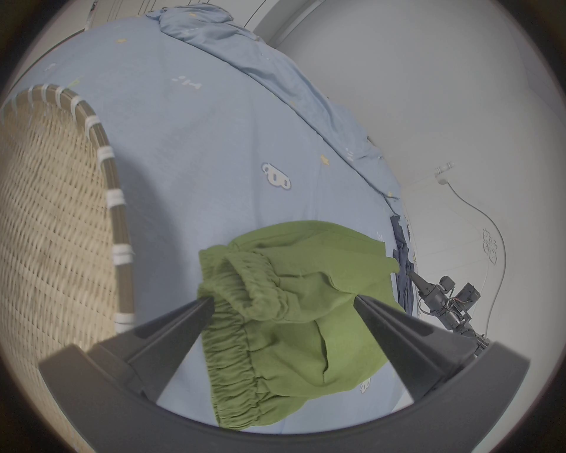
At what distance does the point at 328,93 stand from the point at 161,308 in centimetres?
159.5

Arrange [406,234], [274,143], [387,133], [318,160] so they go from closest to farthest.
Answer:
[274,143] → [318,160] → [406,234] → [387,133]

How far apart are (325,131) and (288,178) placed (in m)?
0.296

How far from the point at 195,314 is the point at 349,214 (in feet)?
1.126

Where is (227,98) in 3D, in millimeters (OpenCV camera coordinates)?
(-96, -220, 206)

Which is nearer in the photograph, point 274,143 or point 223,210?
point 223,210

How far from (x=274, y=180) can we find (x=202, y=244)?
132 mm

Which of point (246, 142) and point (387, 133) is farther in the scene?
point (387, 133)

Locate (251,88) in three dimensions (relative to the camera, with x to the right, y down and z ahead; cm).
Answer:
(-7.1, -30.7, 26.3)

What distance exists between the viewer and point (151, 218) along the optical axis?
0.340 ft

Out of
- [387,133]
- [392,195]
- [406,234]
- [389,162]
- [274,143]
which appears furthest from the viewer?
[389,162]

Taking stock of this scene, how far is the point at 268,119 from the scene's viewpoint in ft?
0.847

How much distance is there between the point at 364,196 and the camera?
462 mm

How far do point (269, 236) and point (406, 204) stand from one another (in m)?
1.359

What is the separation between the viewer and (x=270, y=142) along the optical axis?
23.5cm

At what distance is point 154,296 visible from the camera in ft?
0.290

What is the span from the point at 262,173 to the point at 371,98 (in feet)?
4.910

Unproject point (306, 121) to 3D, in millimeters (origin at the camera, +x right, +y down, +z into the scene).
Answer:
(67, -291, 371)

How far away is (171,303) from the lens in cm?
9.5

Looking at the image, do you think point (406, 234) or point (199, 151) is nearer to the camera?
point (199, 151)

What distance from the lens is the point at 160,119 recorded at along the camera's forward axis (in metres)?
0.126

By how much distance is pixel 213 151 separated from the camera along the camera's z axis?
0.531 ft

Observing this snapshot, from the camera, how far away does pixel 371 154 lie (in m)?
0.542
